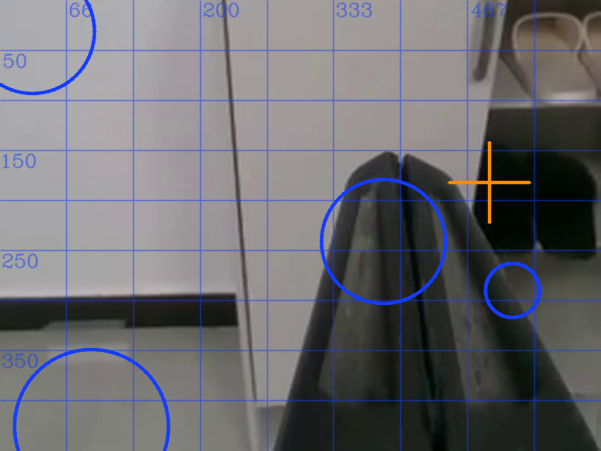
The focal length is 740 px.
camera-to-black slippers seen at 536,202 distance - 786 mm.
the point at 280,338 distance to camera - 768 mm.
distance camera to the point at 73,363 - 1003 mm.
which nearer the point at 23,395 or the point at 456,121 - The point at 456,121.
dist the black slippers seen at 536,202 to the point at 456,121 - 231 mm.
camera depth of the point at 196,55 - 797 mm.
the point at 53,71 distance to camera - 804 mm.
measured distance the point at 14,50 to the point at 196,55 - 189 mm.
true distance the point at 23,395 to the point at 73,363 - 73 mm.
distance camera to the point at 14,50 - 787 mm.
